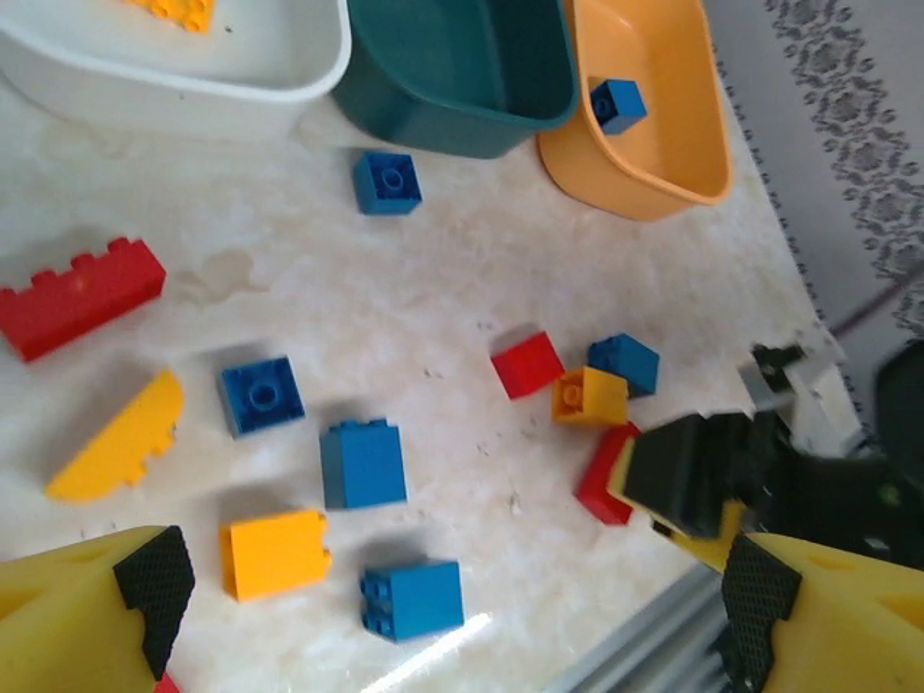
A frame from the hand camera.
Which of the yellow brick at x=588, y=397 and the blue brick at x=412, y=599 is the more distant one from the gripper's fingertips? yellow brick
Toward the white tub at x=104, y=64: does the yellow brick at x=588, y=397 go closer to the camera or farther from the camera? closer
Which way must the white tub at x=104, y=64 move, left or right in the image, to line up with the gripper? right
For reaching the white tub at x=104, y=64, does the yellow brick at x=588, y=397 go up or down in the picture? up
